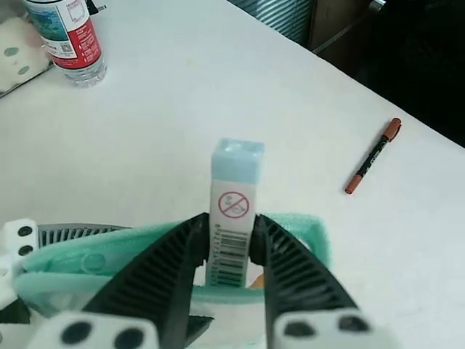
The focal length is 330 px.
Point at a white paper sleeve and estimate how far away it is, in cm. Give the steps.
Position in the image: (234, 192)
Opposite edges: (210, 232), (251, 234)
Span in pixels = √((251 − 210)² + (234 − 232)²) = 41 px
Real span ≈ 1.6 cm
Distance = focal length × real span ÷ span in pixels = 330 × 1.6 ÷ 41 = 12.9 cm
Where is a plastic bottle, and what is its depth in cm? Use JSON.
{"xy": [69, 39], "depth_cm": 38.4}
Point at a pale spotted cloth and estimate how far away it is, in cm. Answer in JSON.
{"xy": [12, 54], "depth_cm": 40.7}
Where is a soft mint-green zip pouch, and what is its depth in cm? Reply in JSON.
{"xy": [94, 261], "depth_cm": 14.5}
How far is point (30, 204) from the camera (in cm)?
34.9
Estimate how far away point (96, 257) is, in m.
0.145
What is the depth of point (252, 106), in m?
0.443
